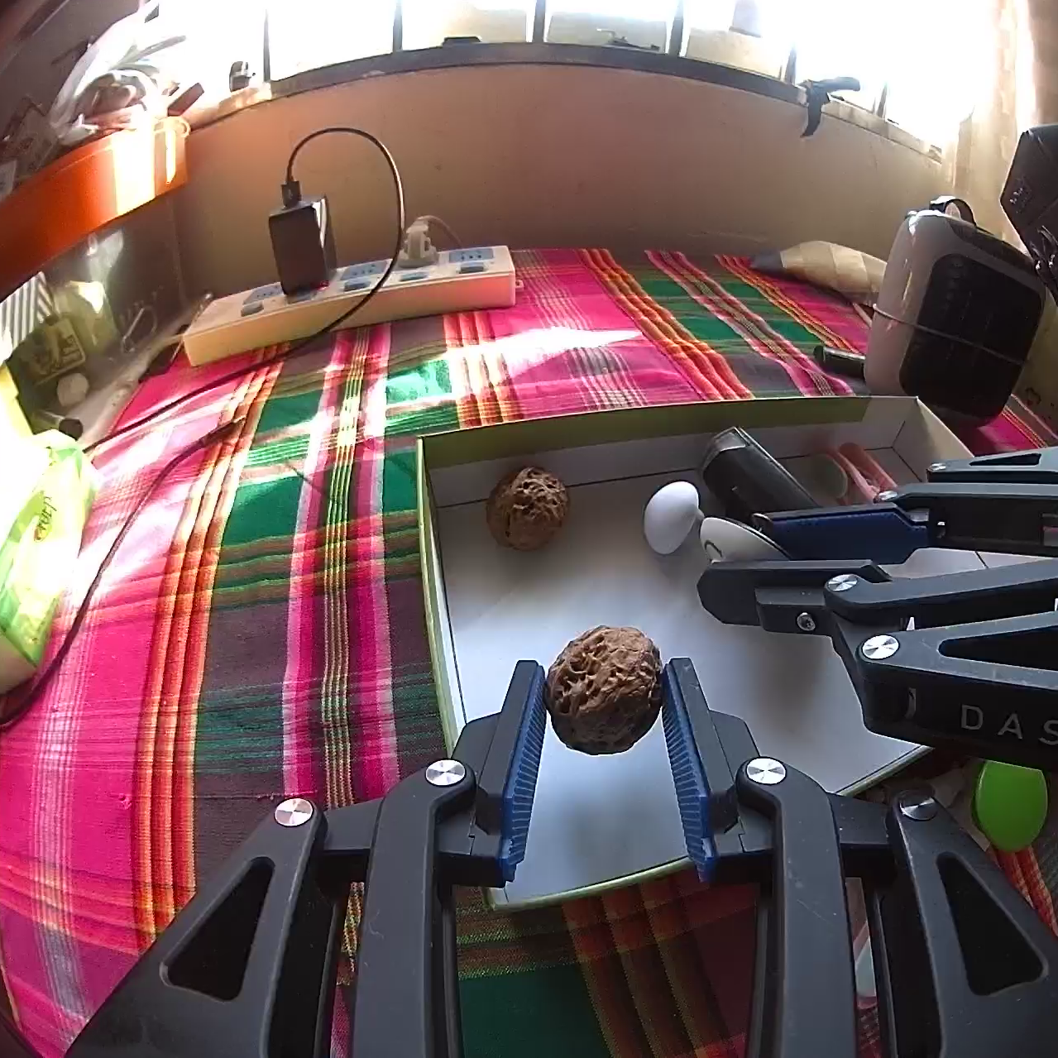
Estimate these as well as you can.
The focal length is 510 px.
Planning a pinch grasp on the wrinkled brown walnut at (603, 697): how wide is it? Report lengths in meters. 0.025
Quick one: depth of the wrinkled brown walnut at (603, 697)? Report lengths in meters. 0.104
